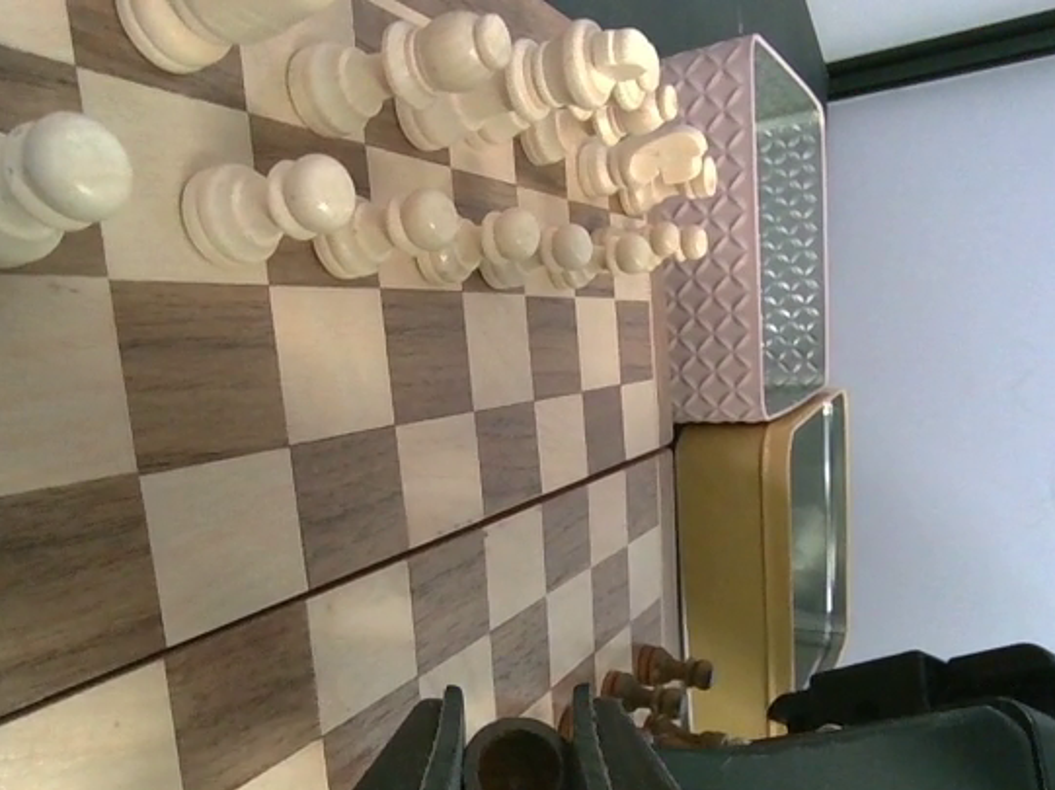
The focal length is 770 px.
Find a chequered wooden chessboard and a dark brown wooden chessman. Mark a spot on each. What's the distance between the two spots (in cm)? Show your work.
Chequered wooden chessboard: at (209, 517), depth ~ 12.8 cm
Dark brown wooden chessman: at (660, 668), depth ~ 29.0 cm
Gap in the image plane ~ 12.5 cm
Depth gap = 29.0 - 12.8 = 16.2 cm
Distance = sqrt(gap in the image plane**2 + depth gap**2) = sqrt(12.5**2 + 16.2**2) = 20.5 cm
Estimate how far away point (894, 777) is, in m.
0.10
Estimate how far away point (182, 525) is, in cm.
12.4
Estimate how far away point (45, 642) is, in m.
0.11
